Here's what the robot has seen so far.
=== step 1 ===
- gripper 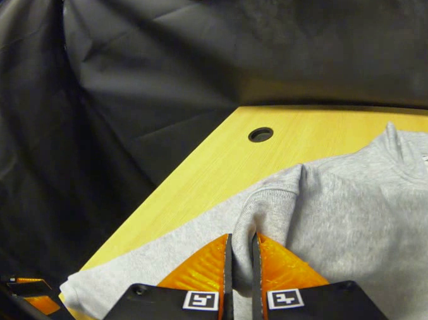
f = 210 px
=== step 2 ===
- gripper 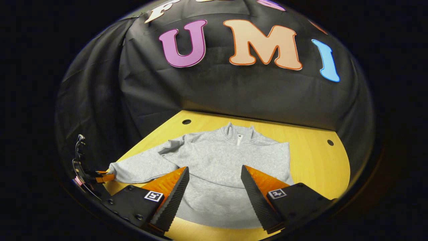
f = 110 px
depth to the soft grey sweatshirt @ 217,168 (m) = 0.324
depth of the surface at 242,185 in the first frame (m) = 0.316
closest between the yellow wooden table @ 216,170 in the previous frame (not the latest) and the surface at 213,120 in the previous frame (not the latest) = yellow wooden table @ 216,170 in the previous frame (not the latest)
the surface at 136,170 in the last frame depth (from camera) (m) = 0.306
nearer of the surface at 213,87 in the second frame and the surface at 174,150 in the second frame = surface at 174,150 in the second frame
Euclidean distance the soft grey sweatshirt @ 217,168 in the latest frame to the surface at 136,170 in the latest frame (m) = 0.328
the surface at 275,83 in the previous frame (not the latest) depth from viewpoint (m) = 0.428
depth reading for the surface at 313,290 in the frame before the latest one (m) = 0.060
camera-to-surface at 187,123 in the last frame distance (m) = 0.594
